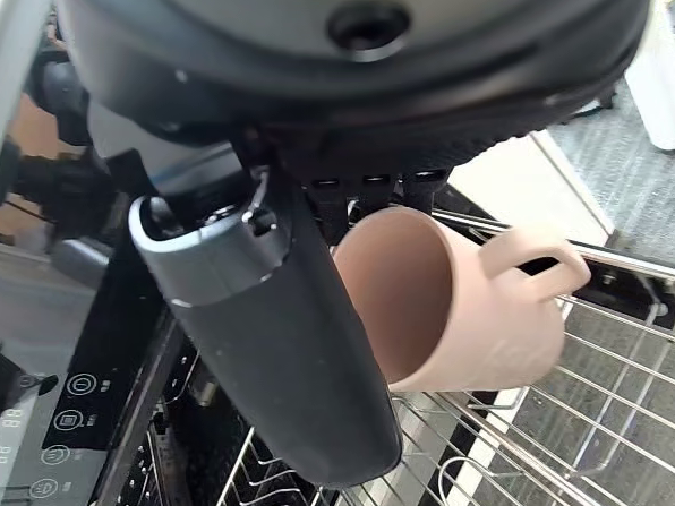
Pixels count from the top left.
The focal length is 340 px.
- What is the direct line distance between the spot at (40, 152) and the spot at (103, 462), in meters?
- 0.19 meters
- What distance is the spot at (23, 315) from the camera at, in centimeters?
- 16 centimeters
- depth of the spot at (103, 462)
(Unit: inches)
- 8 inches
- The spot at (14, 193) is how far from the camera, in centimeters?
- 14 centimeters
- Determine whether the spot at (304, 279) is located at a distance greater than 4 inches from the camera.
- no
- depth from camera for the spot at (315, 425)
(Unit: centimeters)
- 7 centimeters
